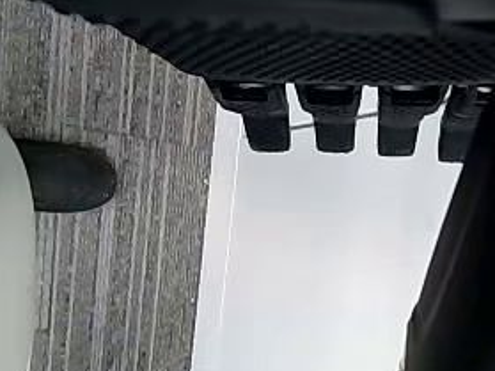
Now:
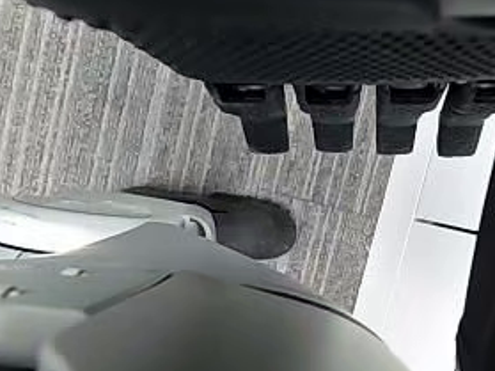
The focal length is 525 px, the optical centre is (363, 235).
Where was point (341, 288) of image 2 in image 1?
[183, 229]
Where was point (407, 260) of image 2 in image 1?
[239, 180]
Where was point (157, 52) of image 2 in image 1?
on the gripper
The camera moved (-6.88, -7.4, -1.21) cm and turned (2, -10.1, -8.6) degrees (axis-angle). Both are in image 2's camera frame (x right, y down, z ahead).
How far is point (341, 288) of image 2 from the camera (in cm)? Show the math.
Same point in image 1: (183, 229)
Lens distortion: small
With the camera's turn undone = (183, 229) rotated by (-2, 10.1, 8.6) degrees = (283, 228)
Shift in y = 228 - 288 = -60 px
Pixels from centre = 228 - 235 = -7 px
Depth = (focal length × move down - pixels from centre × move ahead) / shift = (525 × (-7.4) - (-7) × (-1.21)) / (-60) = (-3885 - 8.47) / (-60) = -3893.47 / (-60) = 64.9 cm
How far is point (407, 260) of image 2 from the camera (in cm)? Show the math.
Same point in image 1: (239, 180)
Lens distortion: small
With the camera's turn undone = (239, 180) rotated by (-2, 10.1, 8.6) degrees = (342, 189)
Shift in y = 189 - 260 = -71 px
Pixels from centre = 189 - 235 = -46 px
Depth = (focal length × move down - pixels from centre × move ahead) / shift = (525 × (-7.4) - (-46) × (-1.21)) / (-71) = (-3885 - 55.66) / (-71) = -3940.66 / (-71) = 55.5 cm
